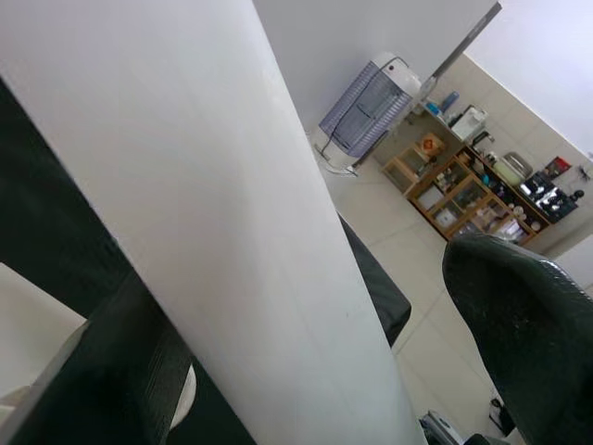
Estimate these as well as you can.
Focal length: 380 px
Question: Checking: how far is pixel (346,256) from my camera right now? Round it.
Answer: The depth is 7 cm.

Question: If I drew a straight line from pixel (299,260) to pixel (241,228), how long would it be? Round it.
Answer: Approximately 1 cm.

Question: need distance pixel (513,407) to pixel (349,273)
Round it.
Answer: Straight line: 4 cm.

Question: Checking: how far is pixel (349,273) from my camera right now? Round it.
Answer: The depth is 7 cm.

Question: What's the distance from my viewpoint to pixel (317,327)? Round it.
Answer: Maybe 7 cm.

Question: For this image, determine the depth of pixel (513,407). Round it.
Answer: Approximately 7 cm.

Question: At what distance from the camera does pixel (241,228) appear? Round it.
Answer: Estimated at 6 cm.

